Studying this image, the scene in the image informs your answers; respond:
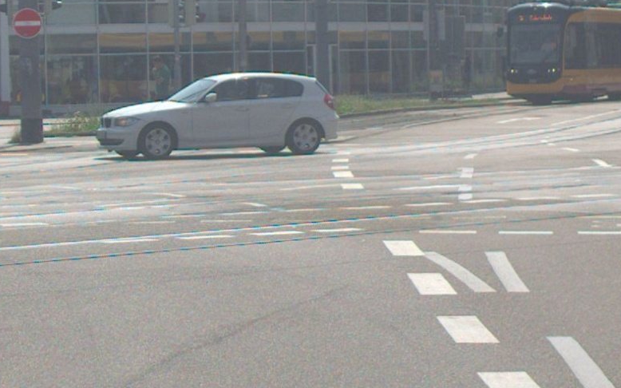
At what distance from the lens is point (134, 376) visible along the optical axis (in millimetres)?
14068

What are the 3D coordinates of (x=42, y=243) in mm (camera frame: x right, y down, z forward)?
(-2270, 424, 23157)

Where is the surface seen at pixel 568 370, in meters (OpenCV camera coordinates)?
(1.35, 0.92, 14.46)

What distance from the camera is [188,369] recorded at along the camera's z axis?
14.5 m

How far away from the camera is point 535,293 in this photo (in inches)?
738

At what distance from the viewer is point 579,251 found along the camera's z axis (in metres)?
22.1

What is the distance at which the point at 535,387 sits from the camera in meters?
13.7

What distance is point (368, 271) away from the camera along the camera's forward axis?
2018 cm

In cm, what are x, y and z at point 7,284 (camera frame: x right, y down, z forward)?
(-212, 63, 1912)

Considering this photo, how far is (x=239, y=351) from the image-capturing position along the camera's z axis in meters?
15.4

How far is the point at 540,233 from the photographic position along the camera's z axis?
78.3ft

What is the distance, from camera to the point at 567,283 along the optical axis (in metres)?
19.4
